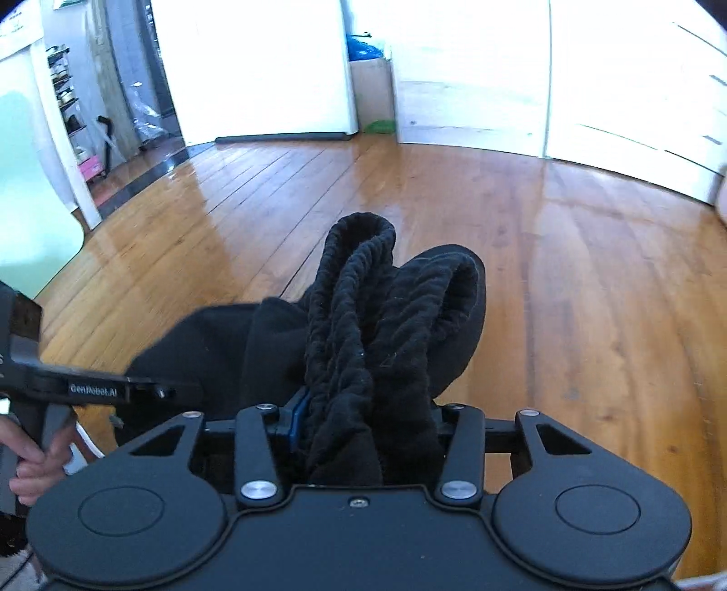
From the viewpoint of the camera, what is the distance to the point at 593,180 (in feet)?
2.224

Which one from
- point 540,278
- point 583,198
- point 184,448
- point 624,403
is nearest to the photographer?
point 184,448

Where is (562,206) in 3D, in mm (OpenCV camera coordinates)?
(419, -225, 580)

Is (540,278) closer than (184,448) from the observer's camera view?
No

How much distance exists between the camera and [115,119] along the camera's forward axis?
4.968ft

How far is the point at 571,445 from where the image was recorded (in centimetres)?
6.9

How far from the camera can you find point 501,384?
331 mm

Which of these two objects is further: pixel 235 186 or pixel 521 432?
pixel 235 186

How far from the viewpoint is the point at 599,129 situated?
0.652 m

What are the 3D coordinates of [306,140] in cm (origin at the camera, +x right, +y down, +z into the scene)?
(-17.5, -59.5, 103.6)

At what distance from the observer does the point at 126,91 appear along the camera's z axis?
148.2cm

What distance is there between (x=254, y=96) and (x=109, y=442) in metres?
1.247

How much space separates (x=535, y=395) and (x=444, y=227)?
33.0cm

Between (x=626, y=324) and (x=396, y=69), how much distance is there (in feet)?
2.847

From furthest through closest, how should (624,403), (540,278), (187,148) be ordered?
(187,148) → (540,278) → (624,403)

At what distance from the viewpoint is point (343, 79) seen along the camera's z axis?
888 millimetres

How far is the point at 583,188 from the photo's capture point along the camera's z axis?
0.637 metres

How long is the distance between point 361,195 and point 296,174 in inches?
9.59

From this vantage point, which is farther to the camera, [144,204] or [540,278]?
[144,204]

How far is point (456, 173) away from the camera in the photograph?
27.94 inches

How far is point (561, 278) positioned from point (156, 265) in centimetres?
70.4

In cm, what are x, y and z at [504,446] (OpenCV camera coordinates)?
(4.2, 3.7, 8.5)

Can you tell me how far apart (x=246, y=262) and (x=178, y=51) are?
4.549 feet
